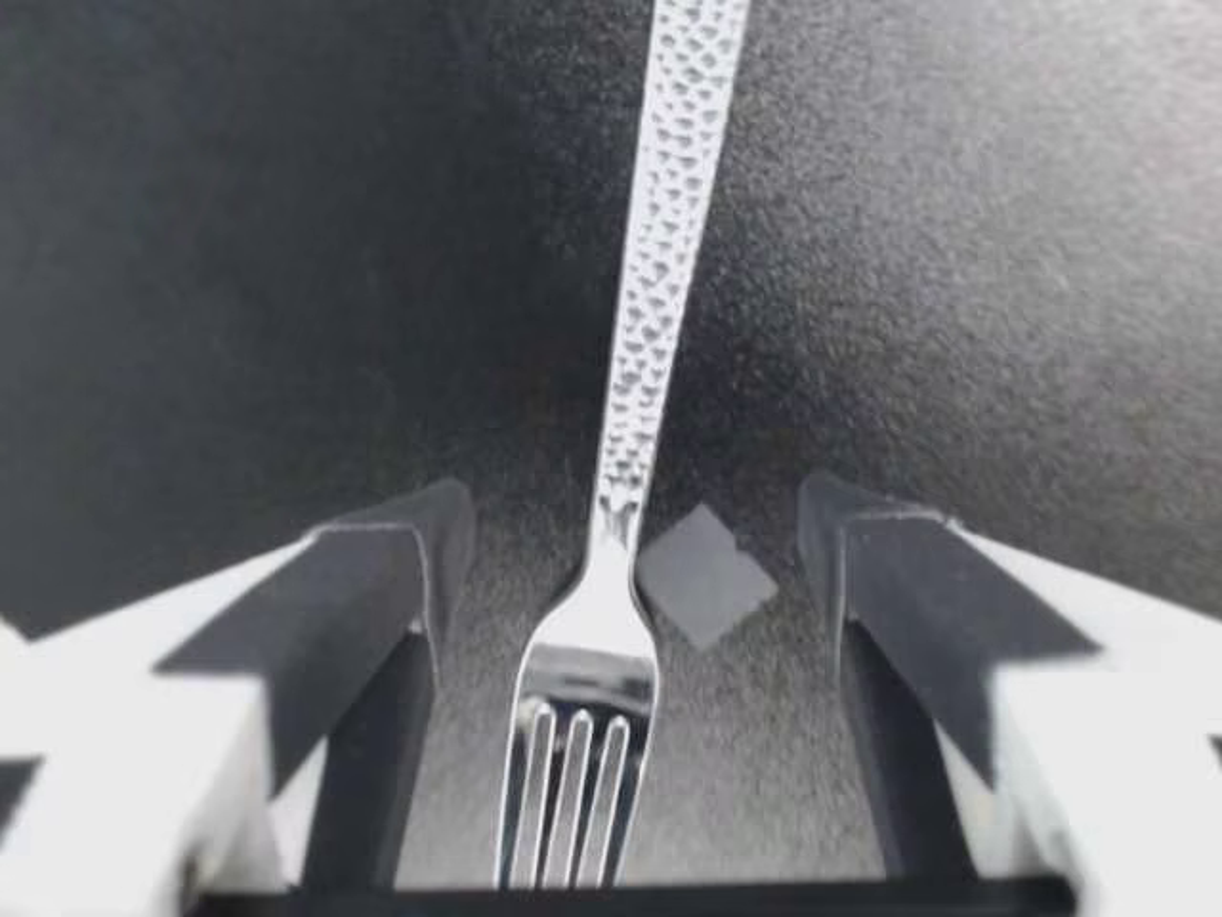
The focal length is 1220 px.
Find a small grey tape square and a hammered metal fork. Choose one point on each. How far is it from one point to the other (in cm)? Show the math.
Small grey tape square: at (705, 575), depth ≈ 21.3 cm
Hammered metal fork: at (650, 344), depth ≈ 20.1 cm
Offset in the image plane ≈ 4.1 cm
Depth offset = 21.3 - 20.1 = 1.2 cm
Distance = √(offset in the image plane² + depth offset²) = √(4.1² + 1.2²) = 4.3 cm
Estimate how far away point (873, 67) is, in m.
0.19
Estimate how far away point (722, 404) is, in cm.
20.6
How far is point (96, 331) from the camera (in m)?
0.21
